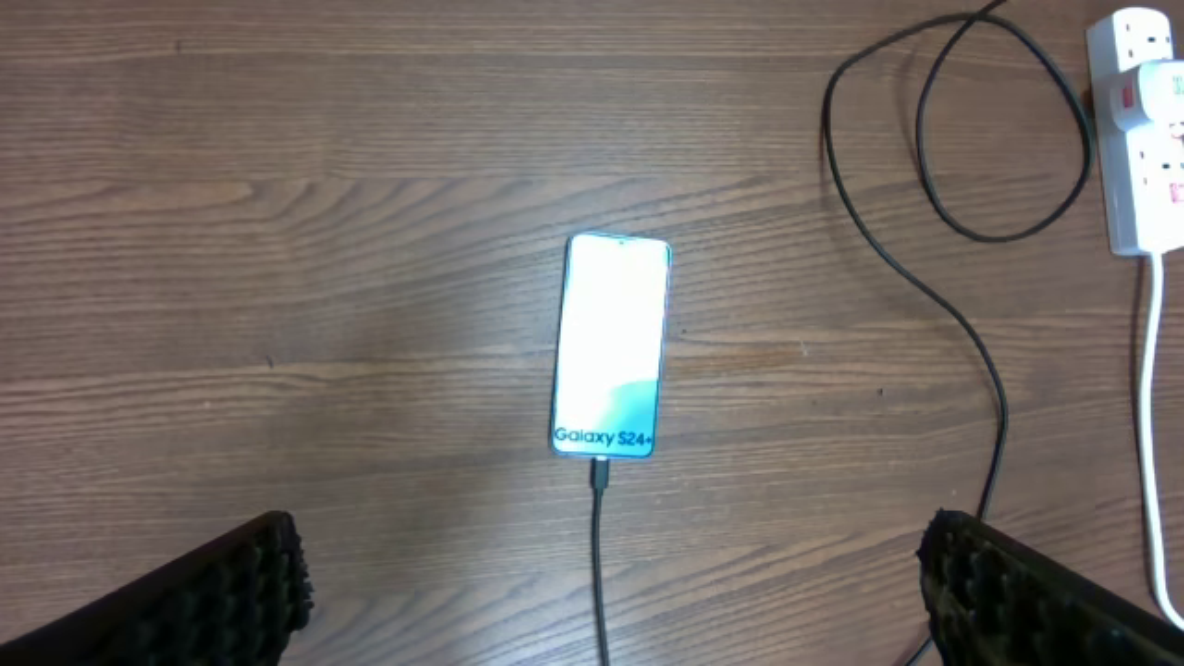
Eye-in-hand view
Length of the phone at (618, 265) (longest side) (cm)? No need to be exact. 16 cm
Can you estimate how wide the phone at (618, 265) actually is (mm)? 75 mm
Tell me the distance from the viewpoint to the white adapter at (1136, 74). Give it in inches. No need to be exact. 19 in
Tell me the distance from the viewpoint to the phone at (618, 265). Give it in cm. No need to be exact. 44 cm
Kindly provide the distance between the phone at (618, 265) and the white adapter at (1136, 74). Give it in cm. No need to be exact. 45 cm
